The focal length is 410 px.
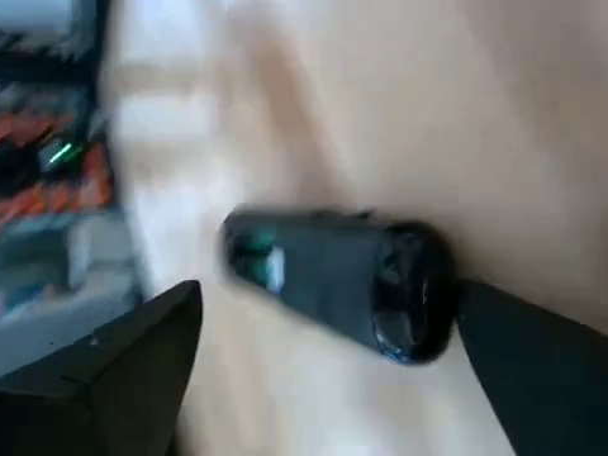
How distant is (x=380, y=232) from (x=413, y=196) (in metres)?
0.020

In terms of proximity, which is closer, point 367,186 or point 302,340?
point 367,186

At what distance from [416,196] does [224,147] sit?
0.147 metres

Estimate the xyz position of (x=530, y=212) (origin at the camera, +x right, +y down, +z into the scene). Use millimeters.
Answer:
(55, -4, 101)

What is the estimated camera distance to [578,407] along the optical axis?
0.224ft

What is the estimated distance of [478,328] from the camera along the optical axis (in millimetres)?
97

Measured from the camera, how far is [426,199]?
0.416ft

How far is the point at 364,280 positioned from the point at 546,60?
0.071m

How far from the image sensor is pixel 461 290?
106mm

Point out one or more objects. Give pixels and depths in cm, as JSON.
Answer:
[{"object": "remote", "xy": [342, 279], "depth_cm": 13.1}]

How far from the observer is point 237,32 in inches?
8.46

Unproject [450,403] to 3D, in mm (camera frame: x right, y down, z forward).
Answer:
(45, 54, 128)

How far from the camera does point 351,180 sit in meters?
0.154

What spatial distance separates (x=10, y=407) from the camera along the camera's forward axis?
4.2cm

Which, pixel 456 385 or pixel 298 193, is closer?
pixel 456 385

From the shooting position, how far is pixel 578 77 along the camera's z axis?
0.089 metres

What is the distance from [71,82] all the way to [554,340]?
539mm

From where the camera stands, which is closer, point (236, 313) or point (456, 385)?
point (456, 385)
